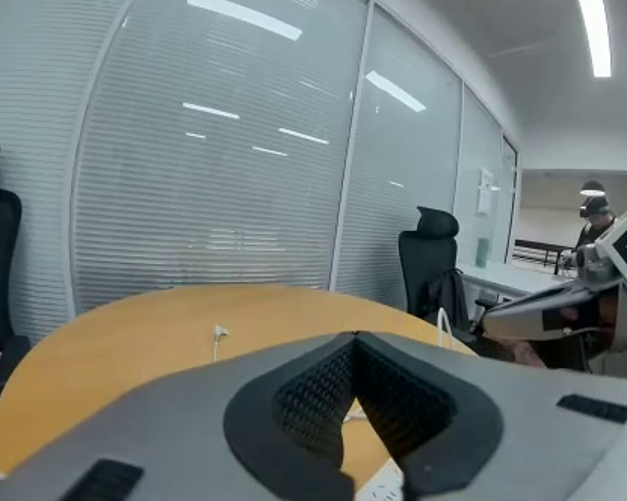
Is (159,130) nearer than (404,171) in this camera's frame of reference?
Yes

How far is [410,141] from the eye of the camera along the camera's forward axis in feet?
3.853

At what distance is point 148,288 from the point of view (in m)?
0.759

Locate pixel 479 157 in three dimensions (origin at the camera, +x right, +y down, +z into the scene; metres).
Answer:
(1.525, -0.845, 1.640)

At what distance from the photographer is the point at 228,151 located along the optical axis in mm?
779

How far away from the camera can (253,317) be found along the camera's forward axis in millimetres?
627

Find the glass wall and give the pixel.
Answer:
(221, 142)

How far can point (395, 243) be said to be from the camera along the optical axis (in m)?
1.279

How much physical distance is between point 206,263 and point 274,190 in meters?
0.379

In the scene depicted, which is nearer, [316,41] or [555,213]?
[316,41]

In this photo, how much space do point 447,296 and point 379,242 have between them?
46.0cm

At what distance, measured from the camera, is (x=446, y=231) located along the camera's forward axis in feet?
3.728

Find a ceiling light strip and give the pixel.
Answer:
(594,30)

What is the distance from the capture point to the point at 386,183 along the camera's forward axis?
1.148 meters

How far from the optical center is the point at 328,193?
1.004m

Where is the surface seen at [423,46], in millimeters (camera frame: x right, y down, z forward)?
(712, -1410, 1070)

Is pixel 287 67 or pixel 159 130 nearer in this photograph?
pixel 159 130

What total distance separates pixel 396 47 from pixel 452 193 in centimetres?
112.0

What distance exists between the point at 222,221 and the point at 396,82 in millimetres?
1191
